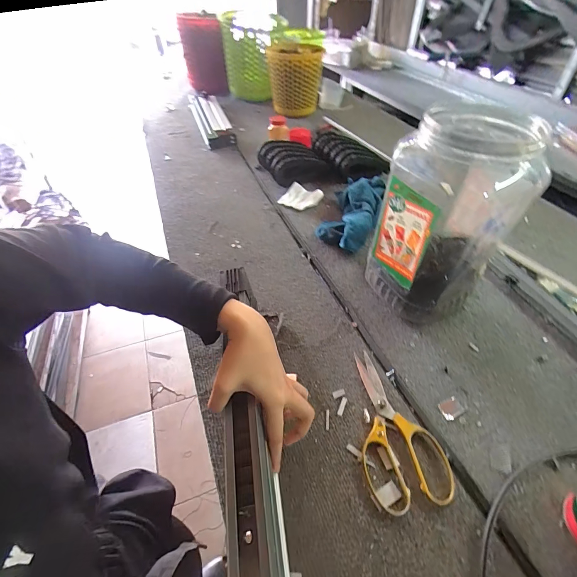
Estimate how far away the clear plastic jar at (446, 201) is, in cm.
47.0
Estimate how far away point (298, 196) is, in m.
0.751
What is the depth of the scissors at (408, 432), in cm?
40.0
